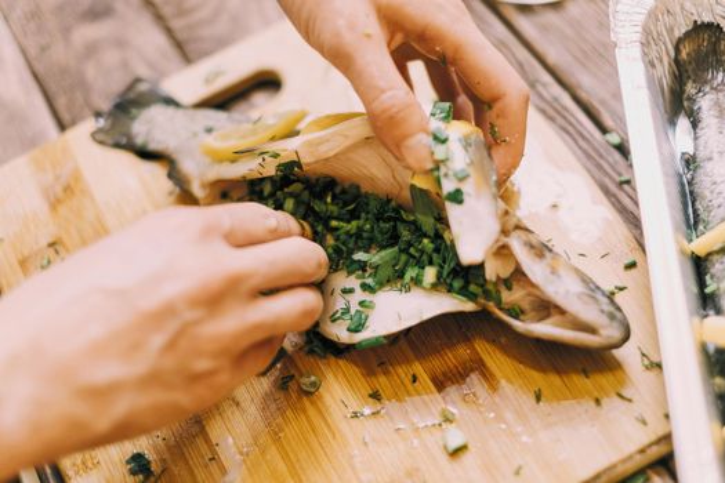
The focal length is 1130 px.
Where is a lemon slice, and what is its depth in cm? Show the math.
Pixel: (250, 134)
Endpoints: (203, 152), (305, 115)
Span in pixels = sqrt((305 - 203)^2 + (152 - 115)^2) = 109 px
True span ≈ 4.8 cm
Distance from the camera = focal length * true span / span in pixels = 1130 * 4.8 / 109 = 49.8 cm
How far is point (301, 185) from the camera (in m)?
0.489
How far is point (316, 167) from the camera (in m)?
0.482
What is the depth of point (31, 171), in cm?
54.2
